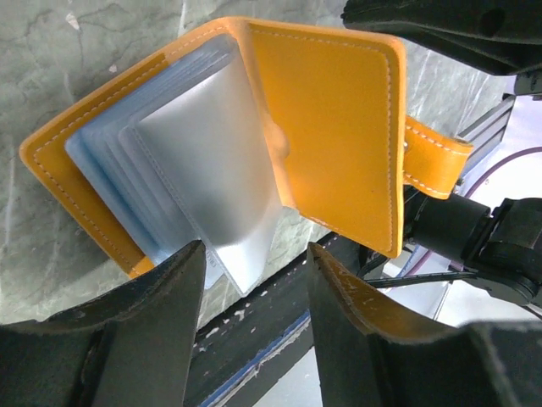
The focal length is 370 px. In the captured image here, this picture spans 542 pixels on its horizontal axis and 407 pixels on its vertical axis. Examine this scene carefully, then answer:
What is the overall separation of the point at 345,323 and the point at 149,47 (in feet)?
0.36

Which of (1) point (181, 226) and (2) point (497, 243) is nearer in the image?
(1) point (181, 226)

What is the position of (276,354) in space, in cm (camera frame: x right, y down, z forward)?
(0.4, 11.7, 28.3)

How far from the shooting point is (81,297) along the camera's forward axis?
0.479ft

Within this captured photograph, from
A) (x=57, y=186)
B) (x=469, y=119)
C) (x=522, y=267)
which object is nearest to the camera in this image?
(x=57, y=186)

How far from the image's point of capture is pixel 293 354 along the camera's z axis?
311 millimetres

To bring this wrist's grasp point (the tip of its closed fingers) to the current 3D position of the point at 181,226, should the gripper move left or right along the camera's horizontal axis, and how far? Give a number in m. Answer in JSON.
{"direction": "left", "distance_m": 0.028}

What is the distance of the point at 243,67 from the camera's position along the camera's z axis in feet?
0.45

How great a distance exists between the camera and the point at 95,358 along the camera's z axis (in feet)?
0.18

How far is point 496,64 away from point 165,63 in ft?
0.47

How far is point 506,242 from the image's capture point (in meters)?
0.30

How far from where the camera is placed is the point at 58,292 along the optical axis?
0.14 metres

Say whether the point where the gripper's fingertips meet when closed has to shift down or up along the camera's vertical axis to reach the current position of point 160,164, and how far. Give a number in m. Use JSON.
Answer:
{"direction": "up", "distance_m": 0.031}

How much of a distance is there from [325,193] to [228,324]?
116 millimetres

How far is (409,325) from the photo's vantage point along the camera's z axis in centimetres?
6.8

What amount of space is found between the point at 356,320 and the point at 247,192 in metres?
0.09

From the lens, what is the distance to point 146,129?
116mm

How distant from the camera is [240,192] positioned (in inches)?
6.01

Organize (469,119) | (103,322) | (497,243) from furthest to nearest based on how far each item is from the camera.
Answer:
(469,119)
(497,243)
(103,322)

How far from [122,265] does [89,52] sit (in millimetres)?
77

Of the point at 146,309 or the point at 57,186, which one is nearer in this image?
the point at 146,309

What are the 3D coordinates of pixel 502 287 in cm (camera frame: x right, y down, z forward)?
(19.1, 7.0, 29.9)

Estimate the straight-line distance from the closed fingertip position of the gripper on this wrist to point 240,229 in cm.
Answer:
1.5

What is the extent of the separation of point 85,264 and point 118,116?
63 millimetres

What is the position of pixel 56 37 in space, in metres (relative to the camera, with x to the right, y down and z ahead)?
(-0.063, -0.048, 0.106)

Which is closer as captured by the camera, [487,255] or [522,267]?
[522,267]

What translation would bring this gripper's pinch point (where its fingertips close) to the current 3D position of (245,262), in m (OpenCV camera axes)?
(-0.006, 0.009, 0.022)
